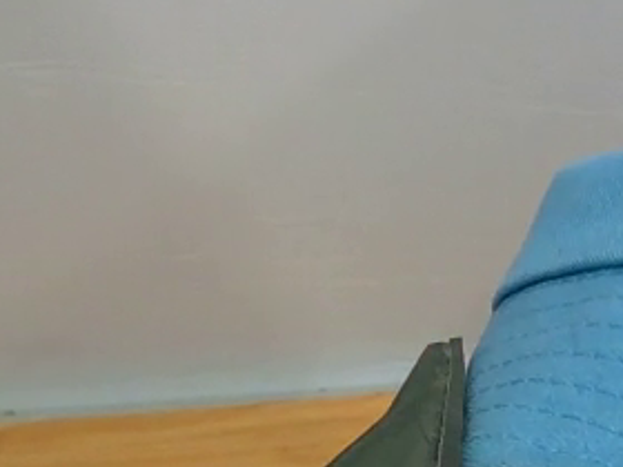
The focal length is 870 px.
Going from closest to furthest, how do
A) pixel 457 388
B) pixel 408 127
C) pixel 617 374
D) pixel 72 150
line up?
pixel 617 374 → pixel 457 388 → pixel 72 150 → pixel 408 127

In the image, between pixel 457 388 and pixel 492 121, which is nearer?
pixel 457 388

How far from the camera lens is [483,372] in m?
0.12

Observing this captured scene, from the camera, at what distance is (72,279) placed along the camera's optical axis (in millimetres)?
632

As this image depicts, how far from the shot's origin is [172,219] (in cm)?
62.9

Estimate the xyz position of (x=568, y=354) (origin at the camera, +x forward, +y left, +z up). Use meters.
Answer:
(0.106, -0.032, -0.015)

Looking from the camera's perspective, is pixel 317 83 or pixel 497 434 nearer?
pixel 497 434

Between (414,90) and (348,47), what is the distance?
0.06 metres

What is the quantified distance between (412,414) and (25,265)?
54.6 centimetres

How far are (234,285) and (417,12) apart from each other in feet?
0.78

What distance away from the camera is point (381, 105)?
24.72 inches

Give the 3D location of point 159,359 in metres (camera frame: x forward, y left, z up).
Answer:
(0.673, 0.110, -0.094)

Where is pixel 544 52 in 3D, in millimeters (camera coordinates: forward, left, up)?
(639, -174, 137)

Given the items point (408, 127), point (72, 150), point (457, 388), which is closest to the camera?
point (457, 388)

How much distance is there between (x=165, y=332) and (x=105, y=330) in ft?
0.14

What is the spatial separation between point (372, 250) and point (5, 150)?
261 mm

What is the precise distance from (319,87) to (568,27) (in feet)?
0.64

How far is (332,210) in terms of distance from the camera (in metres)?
0.66

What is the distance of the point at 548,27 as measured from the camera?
0.63 metres

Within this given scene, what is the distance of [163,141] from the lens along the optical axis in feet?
1.98

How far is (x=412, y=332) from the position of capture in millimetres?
720

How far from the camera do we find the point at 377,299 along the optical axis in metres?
0.70
